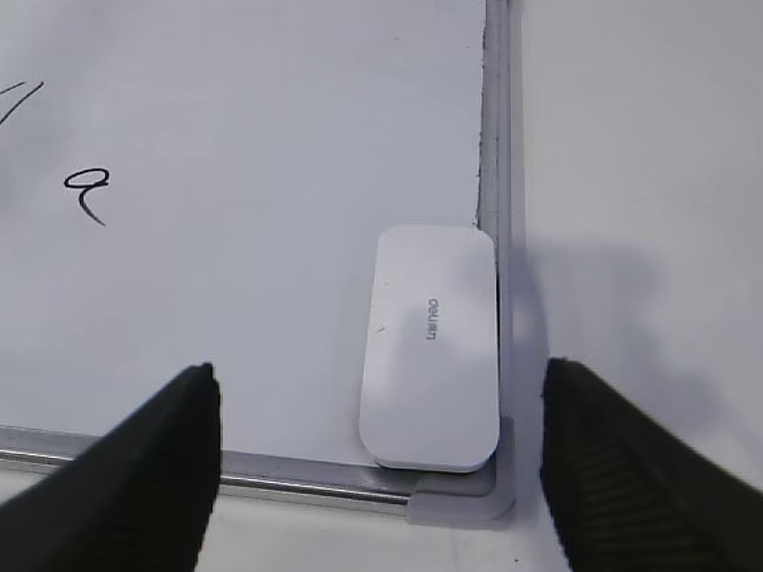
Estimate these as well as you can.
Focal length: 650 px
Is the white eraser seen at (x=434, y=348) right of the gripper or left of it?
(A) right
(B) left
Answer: A
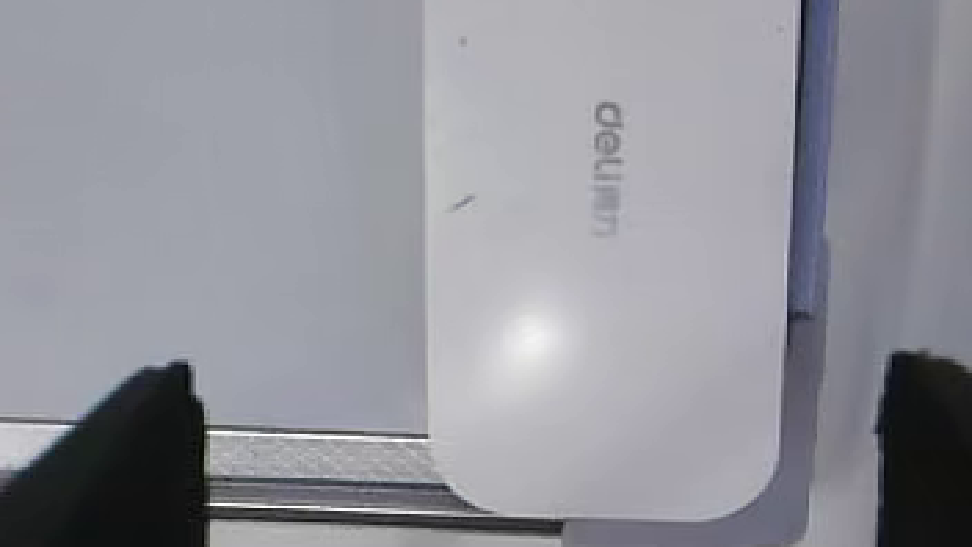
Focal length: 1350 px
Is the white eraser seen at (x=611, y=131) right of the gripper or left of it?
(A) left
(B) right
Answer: B
